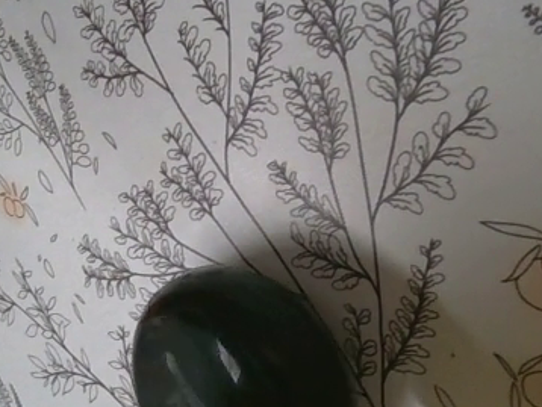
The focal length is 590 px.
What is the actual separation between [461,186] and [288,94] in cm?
3.3

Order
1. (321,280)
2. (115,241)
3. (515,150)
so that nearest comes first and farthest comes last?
(515,150), (321,280), (115,241)

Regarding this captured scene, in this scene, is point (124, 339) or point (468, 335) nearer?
point (468, 335)

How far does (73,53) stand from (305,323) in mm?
79

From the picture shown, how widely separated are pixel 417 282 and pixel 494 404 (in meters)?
0.023

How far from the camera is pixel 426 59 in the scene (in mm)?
89

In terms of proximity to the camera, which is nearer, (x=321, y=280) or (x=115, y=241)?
(x=321, y=280)

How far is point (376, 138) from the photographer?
9.6 cm

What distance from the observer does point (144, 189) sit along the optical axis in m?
0.126

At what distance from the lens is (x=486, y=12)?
8.3 centimetres

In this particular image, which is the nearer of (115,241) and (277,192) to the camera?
(277,192)

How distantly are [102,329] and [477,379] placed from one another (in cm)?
9.1

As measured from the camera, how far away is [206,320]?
96mm

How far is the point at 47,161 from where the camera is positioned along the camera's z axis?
0.466 ft

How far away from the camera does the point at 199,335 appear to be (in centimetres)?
9.6

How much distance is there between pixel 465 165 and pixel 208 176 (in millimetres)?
49

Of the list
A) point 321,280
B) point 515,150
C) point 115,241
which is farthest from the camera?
point 115,241

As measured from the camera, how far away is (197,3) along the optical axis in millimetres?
109

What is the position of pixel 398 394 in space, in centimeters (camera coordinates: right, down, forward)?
(2.2, 3.4, 10.3)

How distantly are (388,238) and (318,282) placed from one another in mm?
16

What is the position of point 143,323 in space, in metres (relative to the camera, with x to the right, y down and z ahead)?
(-0.024, 0.022, 0.108)

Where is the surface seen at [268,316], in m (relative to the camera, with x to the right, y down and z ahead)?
(0.000, 0.018, 0.093)

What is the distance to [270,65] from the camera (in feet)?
0.339
